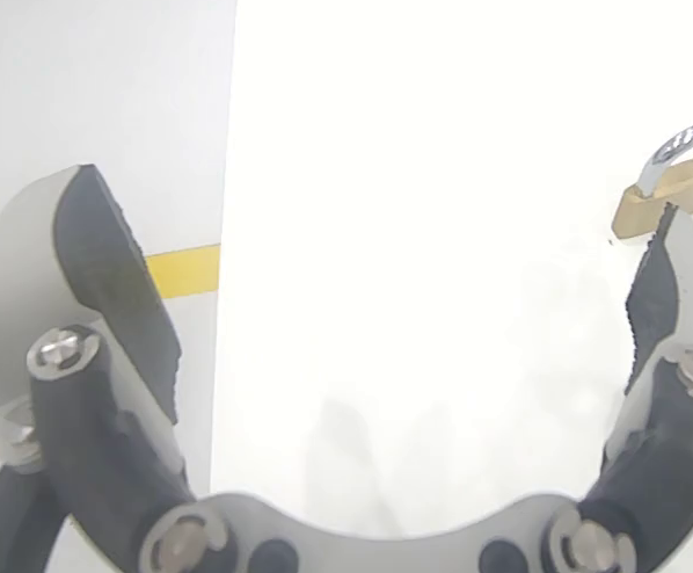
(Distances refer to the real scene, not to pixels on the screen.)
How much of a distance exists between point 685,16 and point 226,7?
1.520 m

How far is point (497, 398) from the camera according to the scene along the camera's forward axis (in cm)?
22.3

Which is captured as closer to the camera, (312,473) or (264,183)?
(312,473)

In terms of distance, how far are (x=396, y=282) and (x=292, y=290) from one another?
50 mm

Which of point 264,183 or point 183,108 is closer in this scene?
point 264,183

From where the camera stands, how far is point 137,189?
128.6 centimetres

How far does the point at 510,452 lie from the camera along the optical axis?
8.43 inches

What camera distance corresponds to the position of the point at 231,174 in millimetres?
302

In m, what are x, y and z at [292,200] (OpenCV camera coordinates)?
(-0.028, -0.044, 0.286)

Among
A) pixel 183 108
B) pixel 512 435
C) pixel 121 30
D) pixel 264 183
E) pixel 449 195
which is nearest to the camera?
pixel 512 435

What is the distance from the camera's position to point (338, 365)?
0.811 feet

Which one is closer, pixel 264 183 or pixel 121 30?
pixel 264 183

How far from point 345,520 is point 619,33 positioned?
26.8 cm

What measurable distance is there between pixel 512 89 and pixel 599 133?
52 millimetres

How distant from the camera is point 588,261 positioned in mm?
231

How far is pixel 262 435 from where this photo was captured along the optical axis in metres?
0.246

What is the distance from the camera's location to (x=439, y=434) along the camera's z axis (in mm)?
225

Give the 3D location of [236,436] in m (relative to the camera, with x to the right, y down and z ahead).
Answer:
(-0.045, 0.061, 0.247)

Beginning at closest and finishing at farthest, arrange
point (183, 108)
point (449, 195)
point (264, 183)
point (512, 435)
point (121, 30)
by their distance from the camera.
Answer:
point (512, 435) < point (449, 195) < point (264, 183) < point (183, 108) < point (121, 30)

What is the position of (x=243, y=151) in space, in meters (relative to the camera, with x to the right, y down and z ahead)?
(-0.058, -0.075, 0.309)

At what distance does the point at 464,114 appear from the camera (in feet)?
0.906

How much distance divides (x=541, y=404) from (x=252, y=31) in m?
0.281

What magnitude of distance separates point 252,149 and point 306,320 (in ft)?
0.358
